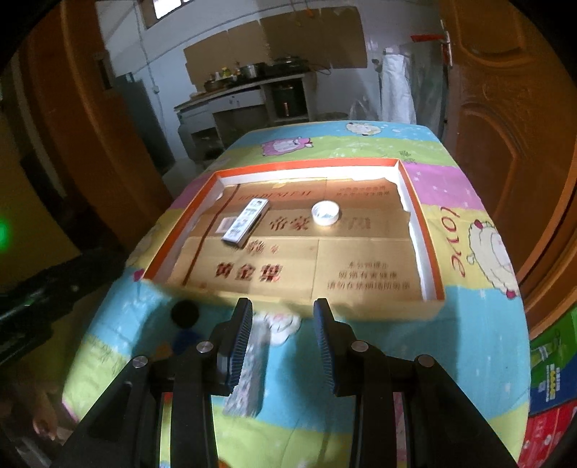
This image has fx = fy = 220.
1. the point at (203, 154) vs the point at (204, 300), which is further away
point at (203, 154)
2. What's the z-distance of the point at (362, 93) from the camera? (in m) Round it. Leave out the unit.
1.6
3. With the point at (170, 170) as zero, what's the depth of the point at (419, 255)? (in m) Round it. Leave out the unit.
-2.3
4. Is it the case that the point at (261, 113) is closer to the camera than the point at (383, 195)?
no
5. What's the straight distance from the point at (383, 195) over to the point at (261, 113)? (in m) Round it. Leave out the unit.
1.8
